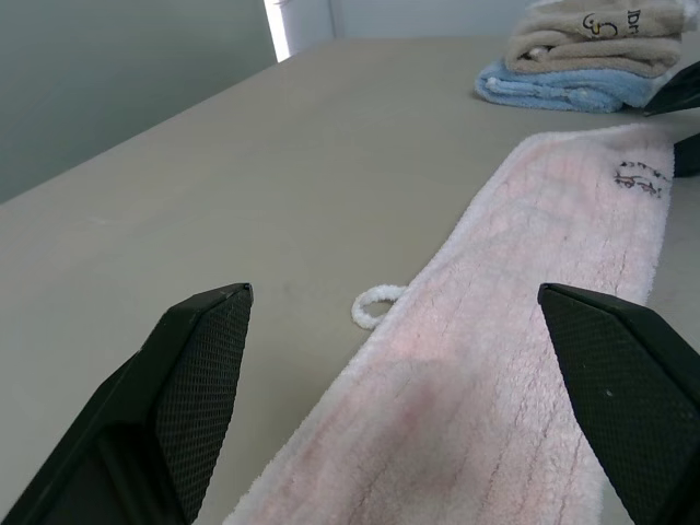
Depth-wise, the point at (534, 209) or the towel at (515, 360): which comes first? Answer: The towel at (515, 360)
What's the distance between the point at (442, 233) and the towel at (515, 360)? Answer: Roughly 10.2 cm
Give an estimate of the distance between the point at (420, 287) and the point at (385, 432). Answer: Roughly 8.7 cm
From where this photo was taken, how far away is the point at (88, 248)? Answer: Roughly 31.8 cm
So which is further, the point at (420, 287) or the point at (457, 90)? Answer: The point at (457, 90)
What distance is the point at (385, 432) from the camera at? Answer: Roughly 17.9 cm
